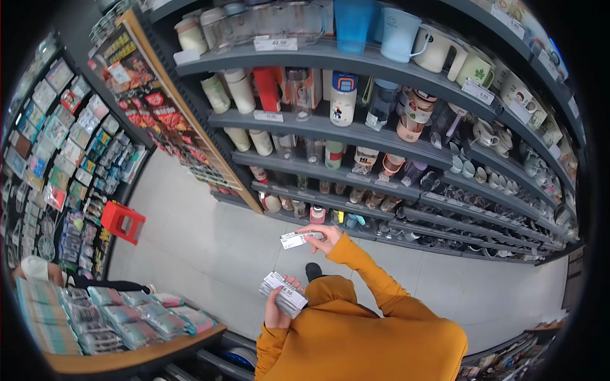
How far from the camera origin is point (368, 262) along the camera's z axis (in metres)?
0.377

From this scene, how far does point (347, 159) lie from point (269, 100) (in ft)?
1.403

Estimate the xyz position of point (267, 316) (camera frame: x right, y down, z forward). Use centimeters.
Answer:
(-6.0, 27.9, 38.1)

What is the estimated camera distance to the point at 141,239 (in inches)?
65.09

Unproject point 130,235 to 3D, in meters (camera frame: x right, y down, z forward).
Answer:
(-1.910, 0.481, 1.645)

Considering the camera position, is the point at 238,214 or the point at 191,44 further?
the point at 238,214

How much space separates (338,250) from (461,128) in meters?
0.543

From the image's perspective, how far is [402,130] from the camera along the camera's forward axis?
0.493m

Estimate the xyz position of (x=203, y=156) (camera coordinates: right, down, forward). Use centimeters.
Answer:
(-39.8, -16.5, 77.8)

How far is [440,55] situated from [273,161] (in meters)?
0.788

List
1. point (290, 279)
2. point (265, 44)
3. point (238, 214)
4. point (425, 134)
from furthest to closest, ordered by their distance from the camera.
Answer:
point (238, 214), point (425, 134), point (290, 279), point (265, 44)

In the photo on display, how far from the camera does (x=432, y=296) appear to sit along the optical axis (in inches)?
44.63

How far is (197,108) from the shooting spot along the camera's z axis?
599mm

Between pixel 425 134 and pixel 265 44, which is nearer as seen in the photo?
pixel 265 44

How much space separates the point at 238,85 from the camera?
533 mm

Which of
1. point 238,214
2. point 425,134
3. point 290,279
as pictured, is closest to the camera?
point 290,279

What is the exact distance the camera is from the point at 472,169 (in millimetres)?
492

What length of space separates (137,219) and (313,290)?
215.4 cm

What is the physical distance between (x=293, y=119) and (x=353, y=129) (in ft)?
0.648

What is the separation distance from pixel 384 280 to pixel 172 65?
797 millimetres

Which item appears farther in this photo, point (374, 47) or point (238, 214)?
point (238, 214)

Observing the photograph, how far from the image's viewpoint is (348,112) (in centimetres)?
51.1

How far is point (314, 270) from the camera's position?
141.5 cm
